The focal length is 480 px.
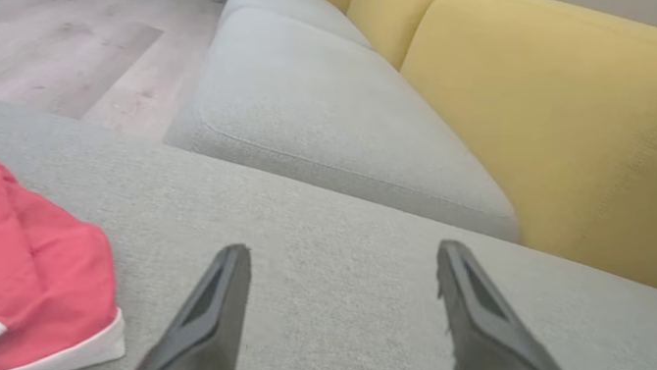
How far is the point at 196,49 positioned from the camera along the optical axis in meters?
2.260

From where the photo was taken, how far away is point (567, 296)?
1.473ft

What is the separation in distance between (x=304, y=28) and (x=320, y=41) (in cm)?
14.3

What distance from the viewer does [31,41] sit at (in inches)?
63.28

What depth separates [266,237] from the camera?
1.196ft

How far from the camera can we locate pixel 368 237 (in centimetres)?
42.0

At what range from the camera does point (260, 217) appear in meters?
0.389

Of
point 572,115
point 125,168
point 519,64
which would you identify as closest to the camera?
point 125,168

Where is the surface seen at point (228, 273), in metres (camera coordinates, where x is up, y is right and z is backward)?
(-0.017, -0.019, -0.093)

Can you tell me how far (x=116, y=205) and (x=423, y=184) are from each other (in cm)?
47.5

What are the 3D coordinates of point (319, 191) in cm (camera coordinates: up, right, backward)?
(-0.8, -1.0, -50.4)

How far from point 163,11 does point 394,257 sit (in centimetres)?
266.7

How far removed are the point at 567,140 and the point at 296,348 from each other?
68.7 centimetres

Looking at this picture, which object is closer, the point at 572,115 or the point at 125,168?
the point at 125,168

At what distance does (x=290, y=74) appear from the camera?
887 mm

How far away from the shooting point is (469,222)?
0.725 metres

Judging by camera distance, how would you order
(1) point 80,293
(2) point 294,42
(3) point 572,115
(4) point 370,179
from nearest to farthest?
(1) point 80,293
(4) point 370,179
(3) point 572,115
(2) point 294,42

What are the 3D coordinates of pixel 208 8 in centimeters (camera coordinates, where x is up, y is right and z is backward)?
(114.3, -77.8, -319.9)

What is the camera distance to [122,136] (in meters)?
0.466

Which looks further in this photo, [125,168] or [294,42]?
[294,42]

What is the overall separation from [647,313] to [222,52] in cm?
83.5

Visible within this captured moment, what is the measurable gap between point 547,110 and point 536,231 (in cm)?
22.5

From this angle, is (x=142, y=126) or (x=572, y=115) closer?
(x=572, y=115)
